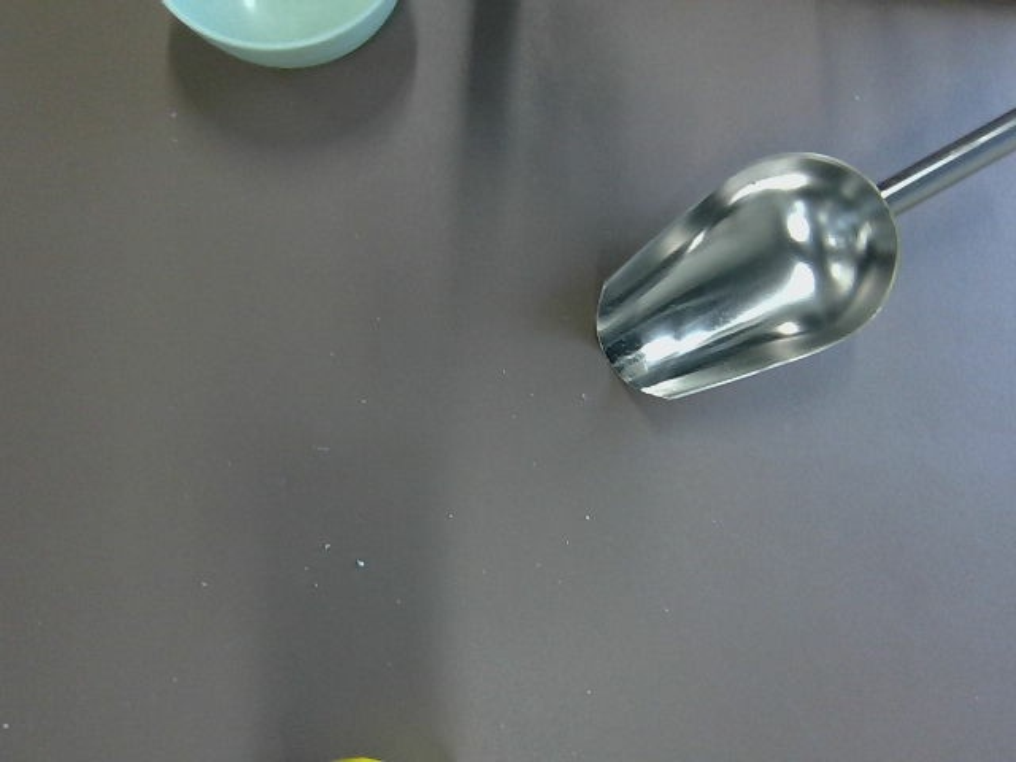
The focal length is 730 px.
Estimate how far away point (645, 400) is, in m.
0.386
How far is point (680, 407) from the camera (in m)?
0.386
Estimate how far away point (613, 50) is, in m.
0.406
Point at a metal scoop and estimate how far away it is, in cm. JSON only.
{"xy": [770, 270], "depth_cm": 36.4}
